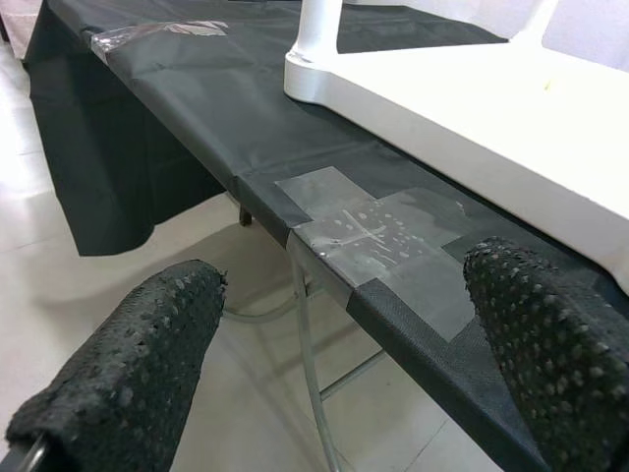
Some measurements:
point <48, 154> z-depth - 73.8 cm.
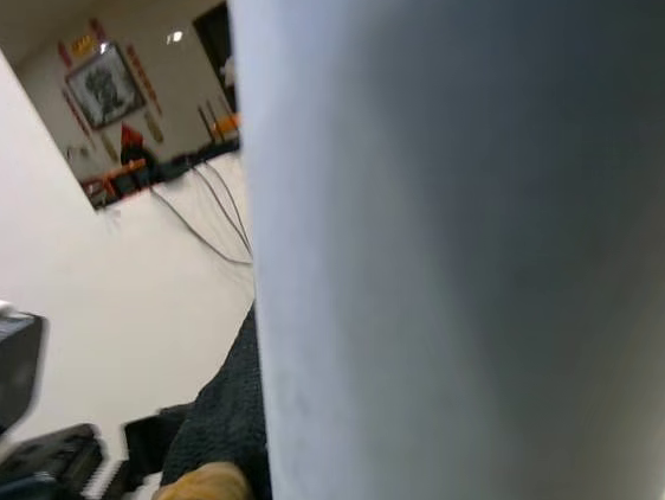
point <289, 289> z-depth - 5.5 cm.
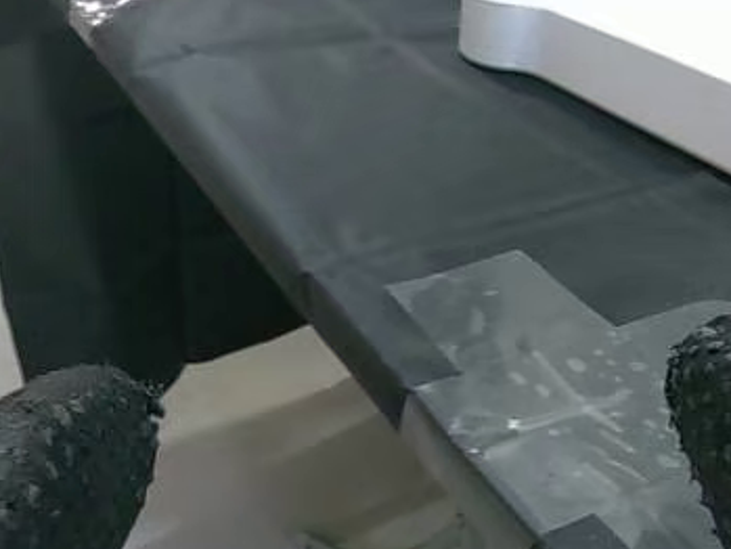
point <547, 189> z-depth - 36.1 cm.
